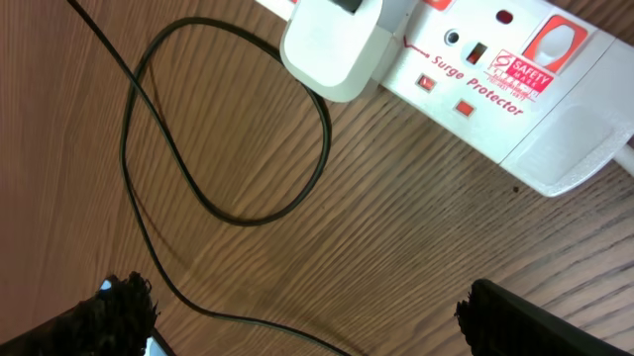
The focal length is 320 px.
finger alignment to the white power strip at (516,74) (centimetres; positive means right and down): +9, -5
the white power strip at (516,74) distance along gripper axis (centimetres): 7
